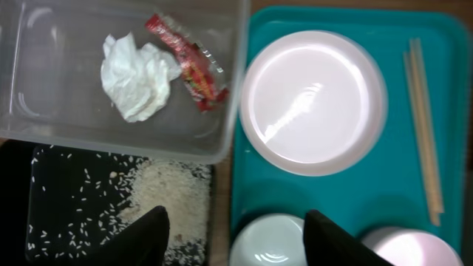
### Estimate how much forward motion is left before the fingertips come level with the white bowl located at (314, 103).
0.236 meters

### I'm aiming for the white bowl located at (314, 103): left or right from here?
Right

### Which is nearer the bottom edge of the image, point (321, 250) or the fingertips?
Point (321, 250)

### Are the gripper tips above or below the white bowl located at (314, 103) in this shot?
Below

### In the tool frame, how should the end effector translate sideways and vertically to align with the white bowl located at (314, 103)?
Right by 0.104 meters, down by 0.033 meters

